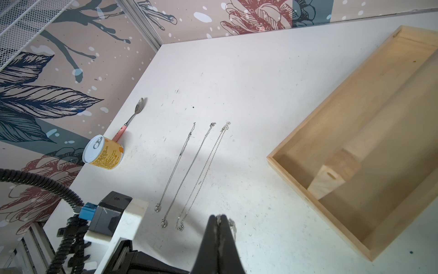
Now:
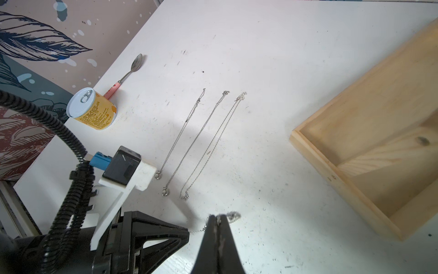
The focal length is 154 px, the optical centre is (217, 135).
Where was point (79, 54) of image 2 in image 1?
[93, 105]
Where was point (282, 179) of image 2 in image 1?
[265, 203]
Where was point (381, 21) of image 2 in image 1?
[347, 40]
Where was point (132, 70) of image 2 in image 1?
[135, 112]
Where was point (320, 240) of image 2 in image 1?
[303, 264]
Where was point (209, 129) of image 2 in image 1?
[200, 160]
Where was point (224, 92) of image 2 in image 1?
[211, 124]
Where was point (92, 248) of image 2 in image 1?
out of view
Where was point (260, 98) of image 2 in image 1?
[242, 126]
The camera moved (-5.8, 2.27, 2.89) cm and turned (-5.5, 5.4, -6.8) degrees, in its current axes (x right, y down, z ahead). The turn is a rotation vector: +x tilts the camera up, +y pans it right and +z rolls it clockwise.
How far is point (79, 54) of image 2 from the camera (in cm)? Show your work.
Same point in image 1: (93, 105)
Lens distortion: small, but non-square pixels can throw off triangulation
Estimated depth ≈ 46.3 cm
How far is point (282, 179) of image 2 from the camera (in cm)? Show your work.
Same point in image 1: (265, 203)
Lens distortion: small
Without the rotation = (265, 203) rotated by (5.5, -5.4, 6.8) degrees = (241, 189)
Disparity in x = 241 − 282 = -41 px
Pixels from centre = 241 − 217 = 24 px
Depth = (focal length × move right − pixels from centre × move ahead) / disparity = (154 × (-5.8) − 24 × 2.89) / (-41) = (-893.2 − 69.36) / (-41) = -962.56 / (-41) = 23.5 cm
